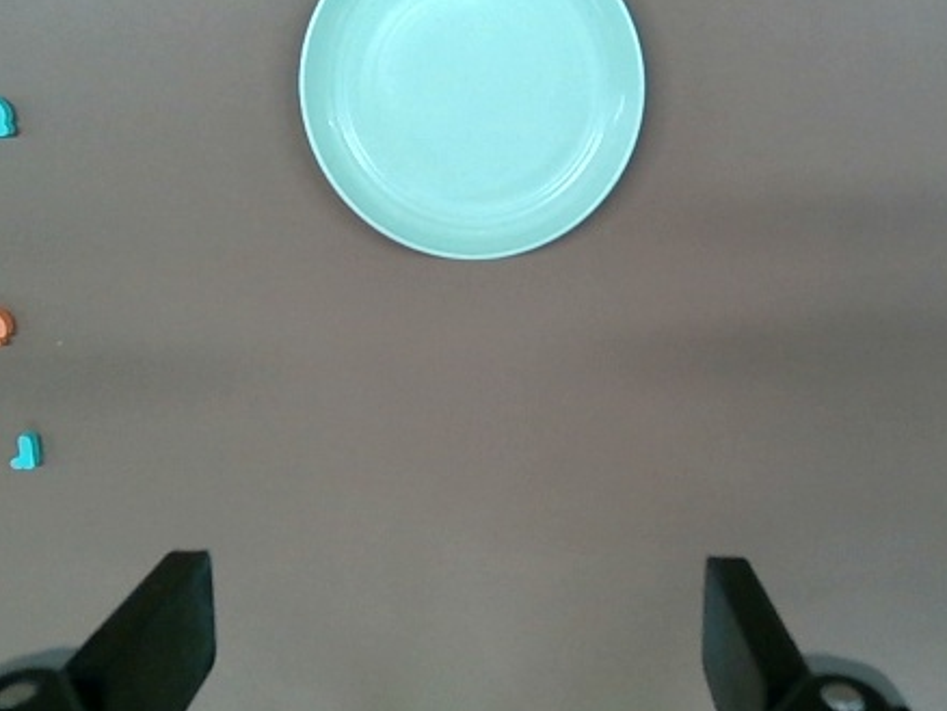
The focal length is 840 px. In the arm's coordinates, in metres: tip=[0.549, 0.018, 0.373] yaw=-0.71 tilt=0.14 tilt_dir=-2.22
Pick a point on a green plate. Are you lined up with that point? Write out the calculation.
Green plate: pixel (472, 85)
Going straight down, the gripper lands at: (492, 219)
Gap right in the picture ≈ -0.011 m
Gap up in the picture ≈ 0.082 m
Picture right, in the arm's axes = (cos(yaw), sin(yaw)) = (cos(-0.71), sin(-0.71)) = (0.758, -0.652)
Picture up, in the arm's axes = (-sin(yaw), cos(yaw)) = (0.652, 0.758)
Move = gap right * picture right + gap up * picture up = -0.011 * (0.758, -0.652) + 0.082 * (0.652, 0.758) = (0.045, 0.069) m
Target = tip + move = (0.549, 0.018) + (0.045, 0.069) = (0.594, 0.087) m
Distance to move = sqrt(0.045^2 + 0.069^2) = 0.082 m
Lined up (within 0.02 m)? 0.082 >= 0.02, so no
